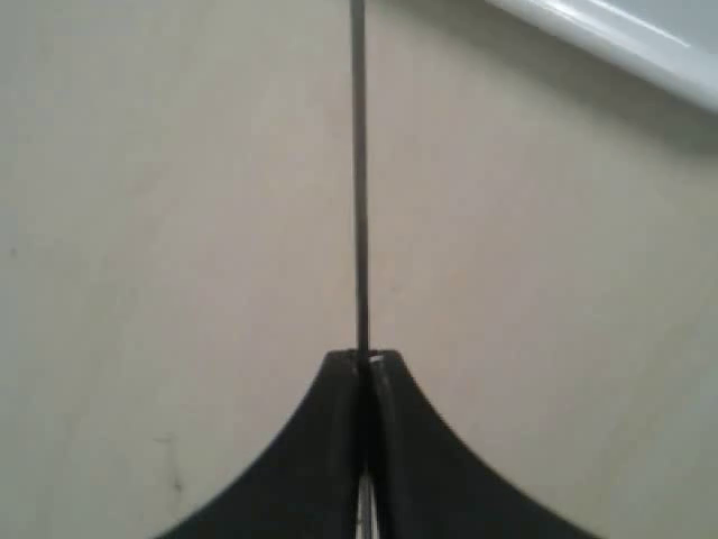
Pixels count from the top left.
what depth is point (696, 133) at
A: 19.5 centimeters
B: 8.2 centimeters
C: 12.7 centimeters
D: 5.3 centimeters
A

Looking at this photo, what's the depth of point (169, 237)?
A: 13.4 centimeters
B: 43.0 centimeters
C: 24.0 centimeters
C

Depth estimate for point (300, 361), please.
A: 23.7 centimeters
B: 11.2 centimeters
A

Depth estimate for point (473, 425), please.
A: 22.7 centimeters
B: 72.4 centimeters
C: 40.5 centimeters
D: 129.3 centimeters
A

Range to point (404, 227)?
A: 11.5 centimeters
B: 22.0 centimeters
B

